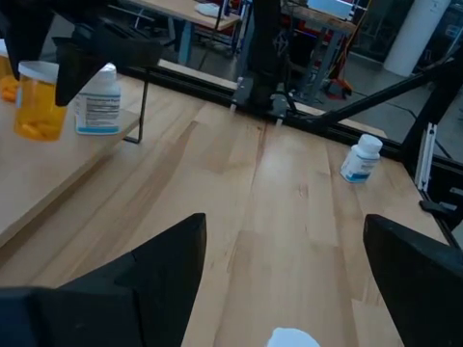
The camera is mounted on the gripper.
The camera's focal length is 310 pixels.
Query: Which vertical way does the arm shift, in its camera's picture, to aim straight at the white medicine bottle at 98,97? Reply in plain English.
Result: Direction: up.
Query: How much farther forward along the approach axis is the white medicine bottle at 98,97 than the fingertips? (in centimetres) Reply in plain English.
Result: Approximately 27.6 centimetres.
Query: You're trying to reach the white medicine bottle at 98,97. Move left or right? Reply in plain English.
Result: Left, no doubt.
